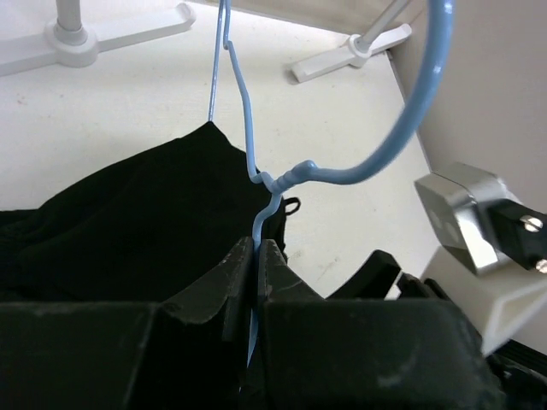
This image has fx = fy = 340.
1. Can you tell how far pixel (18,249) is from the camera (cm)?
Depth: 32 cm.
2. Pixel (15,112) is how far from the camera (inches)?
I'd say 15 in.
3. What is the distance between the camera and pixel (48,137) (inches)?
15 in.
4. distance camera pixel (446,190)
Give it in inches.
The camera is 6 in from pixel (446,190).
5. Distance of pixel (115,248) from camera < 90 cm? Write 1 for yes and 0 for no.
1
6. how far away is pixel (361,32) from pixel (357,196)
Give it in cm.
41 cm
